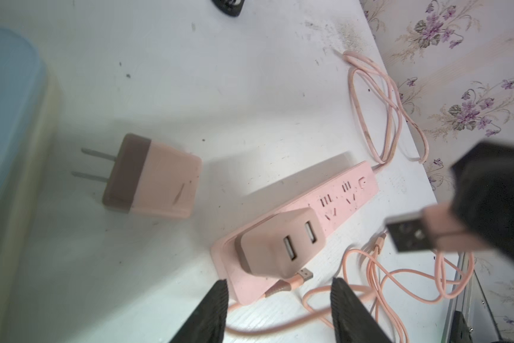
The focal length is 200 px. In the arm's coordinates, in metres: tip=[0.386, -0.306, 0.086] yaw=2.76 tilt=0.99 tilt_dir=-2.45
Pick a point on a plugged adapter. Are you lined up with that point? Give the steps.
Plugged adapter: pixel (276, 248)
Where the gripper would land if it went straight down: (238, 279)
Error right in the image ~ 0.001 m
Error up in the image ~ 0.017 m
Image right, in the arm's axes = (cos(yaw), sin(yaw)) = (cos(2.76), sin(2.76)) = (-0.928, 0.372)
Image up, in the arm's axes = (-sin(yaw), cos(yaw)) = (-0.372, -0.928)
Move = error right * image right + error up * image up = 0.001 * (-0.928, 0.372) + 0.017 * (-0.372, -0.928) = (-0.007, -0.015) m
Goal = tip + move = (0.386, -0.306) + (-0.007, -0.015) = (0.379, -0.321) m
Length of the move = sqrt((-0.007)**2 + (-0.015)**2) = 0.017 m
Lined up (within 0.02 m)? 0.017 < 0.02, so yes
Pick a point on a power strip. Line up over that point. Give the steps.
Power strip: pixel (343, 193)
Where the gripper would land if it went straight down: (238, 279)
Error right in the image ~ 0.120 m
Error up in the image ~ 0.074 m
Image right, in the arm's axes = (cos(yaw), sin(yaw)) = (cos(2.76), sin(2.76)) = (-0.928, 0.372)
Image up, in the arm's axes = (-sin(yaw), cos(yaw)) = (-0.372, -0.928)
Move = error right * image right + error up * image up = 0.120 * (-0.928, 0.372) + 0.074 * (-0.372, -0.928) = (-0.139, -0.024) m
Goal = tip + move = (0.386, -0.306) + (-0.139, -0.024) = (0.247, -0.330) m
Length of the move = sqrt((-0.139)**2 + (-0.024)**2) = 0.141 m
Lined up before moving (within 0.02 m)? 0.141 >= 0.02, so no
